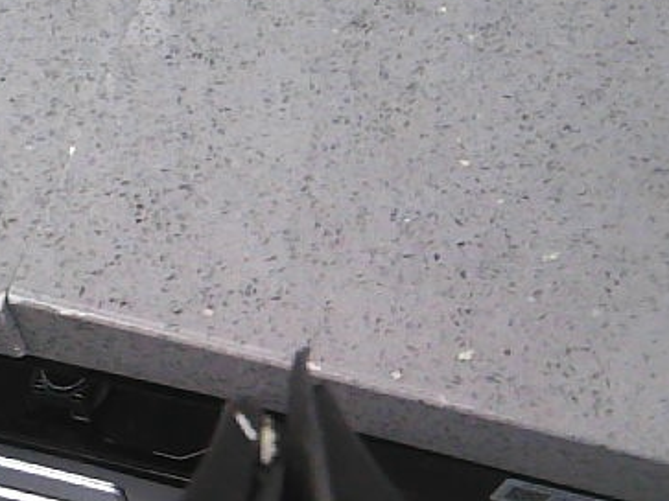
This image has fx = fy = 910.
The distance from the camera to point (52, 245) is 28.2cm.
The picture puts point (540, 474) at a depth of 29.3cm.
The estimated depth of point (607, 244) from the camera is 30.6cm.
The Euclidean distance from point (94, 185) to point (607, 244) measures 16.9cm.
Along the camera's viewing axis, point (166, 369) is 28.6cm out.
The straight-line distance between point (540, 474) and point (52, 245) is 16.9cm.
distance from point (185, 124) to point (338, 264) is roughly 7.5cm
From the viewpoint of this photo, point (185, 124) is 31.2cm away.
